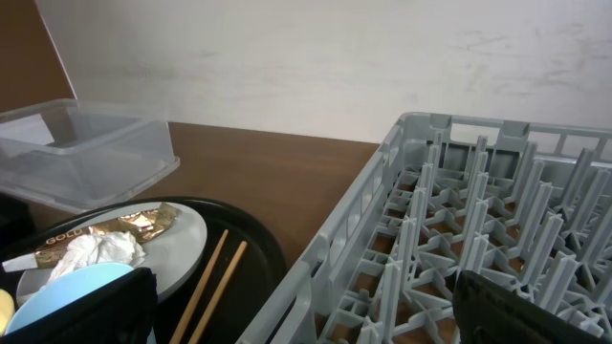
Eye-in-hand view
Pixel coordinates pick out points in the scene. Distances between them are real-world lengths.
The spot at (136, 207) and the spot at (599, 169) are 570 mm apart.
Measured point to point, the spot at (510, 172) and the spot at (390, 118) are 228 mm apart.
Of the spot at (265, 123) and the spot at (510, 172), the camera is farther from the spot at (265, 123).
From the lens, the spot at (136, 207) is about 423 mm away.
The distance from the camera to the spot at (375, 319) comes out to 259 mm.
From the spot at (375, 319) to the spot at (265, 123) it is 539 mm.
